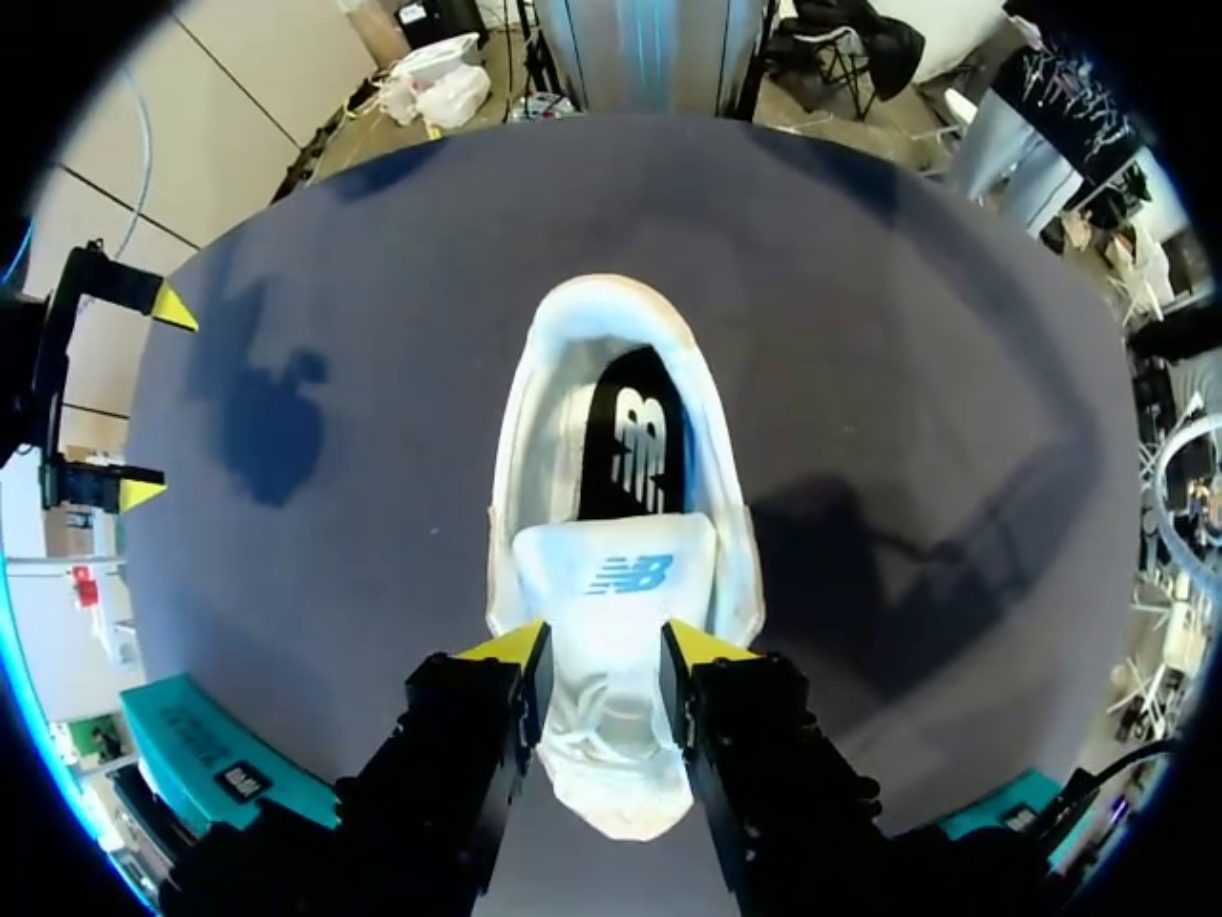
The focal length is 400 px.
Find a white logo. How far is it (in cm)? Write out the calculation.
Location: (638, 415)
Endpoints: (637, 498), (640, 395)
Span in pixels = sqrt((640 - 637)^2 + (498 - 395)^2) = 103 px
True span ≈ 4.6 cm
Distance from the camera = focal length * true span / span in pixels = 400 * 4.6 / 103 = 17.9 cm
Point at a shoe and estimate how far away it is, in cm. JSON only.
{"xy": [600, 459], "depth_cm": 18.0}
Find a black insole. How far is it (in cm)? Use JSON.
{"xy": [634, 472], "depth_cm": 17.9}
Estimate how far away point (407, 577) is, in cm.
23.6
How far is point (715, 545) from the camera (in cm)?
12.7
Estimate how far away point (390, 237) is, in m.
0.26
